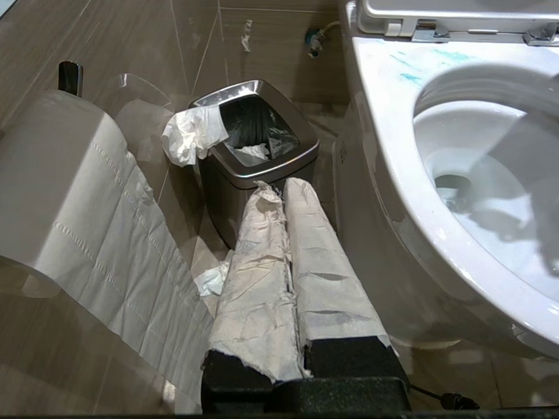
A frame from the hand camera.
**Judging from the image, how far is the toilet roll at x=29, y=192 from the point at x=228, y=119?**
~59.0 centimetres.

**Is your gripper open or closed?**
Closed, or very nearly

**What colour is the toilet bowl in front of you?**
The toilet bowl is white.

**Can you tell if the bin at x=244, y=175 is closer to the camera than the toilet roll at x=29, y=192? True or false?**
False.

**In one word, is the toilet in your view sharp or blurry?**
Sharp

